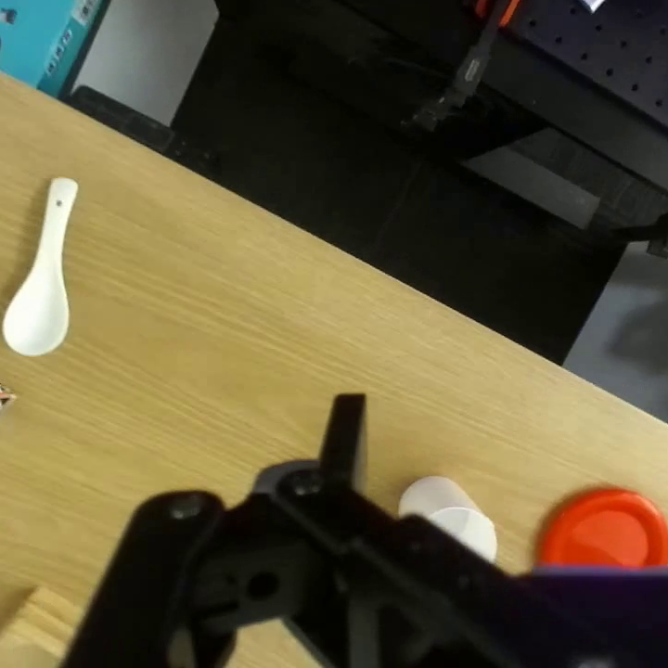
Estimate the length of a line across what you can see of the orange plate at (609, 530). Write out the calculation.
True span ≈ 12.5 cm
Edges: (546, 528), (667, 528)
Span in the image = 667 − 546 = 121 px
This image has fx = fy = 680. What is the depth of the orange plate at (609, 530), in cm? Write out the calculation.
Depth = focal length × true span ÷ span in the image = 680 × 12.5 ÷ 121 = 70.2 cm
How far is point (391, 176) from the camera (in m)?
1.31
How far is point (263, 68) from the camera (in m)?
1.24
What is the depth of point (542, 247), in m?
1.39
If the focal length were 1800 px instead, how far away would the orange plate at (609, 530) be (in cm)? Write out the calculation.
Depth = focal length × true span ÷ span in the image = 1800 × 12.5 ÷ 121 = 186.0 cm
